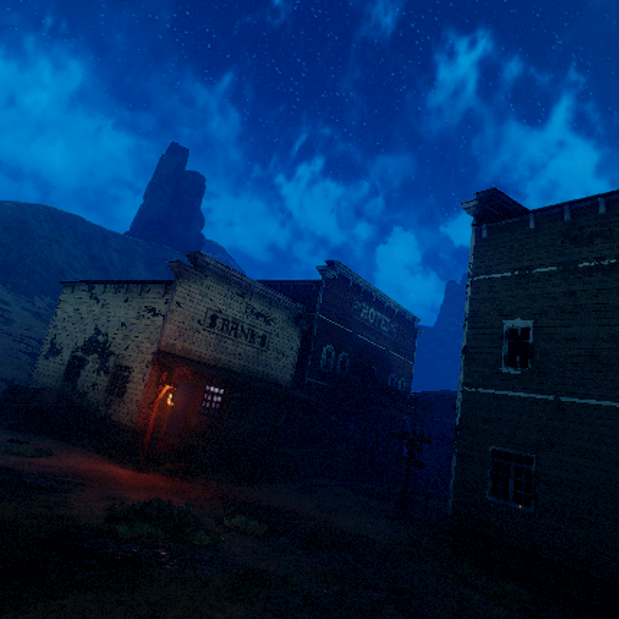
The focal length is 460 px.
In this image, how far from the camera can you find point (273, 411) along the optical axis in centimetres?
2623

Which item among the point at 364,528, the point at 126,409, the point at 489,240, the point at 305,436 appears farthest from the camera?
the point at 305,436

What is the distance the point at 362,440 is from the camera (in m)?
29.4

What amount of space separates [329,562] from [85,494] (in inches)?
245

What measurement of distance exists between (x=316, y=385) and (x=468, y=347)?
14.2 m

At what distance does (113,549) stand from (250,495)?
8.55 m

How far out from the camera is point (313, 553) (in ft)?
39.3

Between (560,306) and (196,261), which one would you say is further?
(196,261)

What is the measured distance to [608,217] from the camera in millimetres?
14509

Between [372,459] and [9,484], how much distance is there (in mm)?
22942

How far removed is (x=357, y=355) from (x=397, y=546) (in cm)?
1951

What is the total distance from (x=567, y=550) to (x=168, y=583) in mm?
10611

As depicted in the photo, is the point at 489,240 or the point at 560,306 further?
the point at 489,240

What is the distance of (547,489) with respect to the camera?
14134 millimetres

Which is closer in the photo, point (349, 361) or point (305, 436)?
point (305, 436)

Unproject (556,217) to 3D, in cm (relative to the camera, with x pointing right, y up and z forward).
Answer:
(804, 312, 1578)

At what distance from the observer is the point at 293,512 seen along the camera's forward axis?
52.0 ft

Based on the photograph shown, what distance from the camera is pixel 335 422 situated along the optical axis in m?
32.3

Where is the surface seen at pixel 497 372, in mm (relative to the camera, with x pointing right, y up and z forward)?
(6036, -1967, 16124)

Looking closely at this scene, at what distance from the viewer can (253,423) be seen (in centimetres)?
2490

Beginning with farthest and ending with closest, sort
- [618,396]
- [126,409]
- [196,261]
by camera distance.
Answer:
1. [196,261]
2. [126,409]
3. [618,396]

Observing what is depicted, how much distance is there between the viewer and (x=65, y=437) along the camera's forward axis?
1915 cm

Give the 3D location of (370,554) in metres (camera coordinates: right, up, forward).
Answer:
(1.50, -6.33, 13.19)
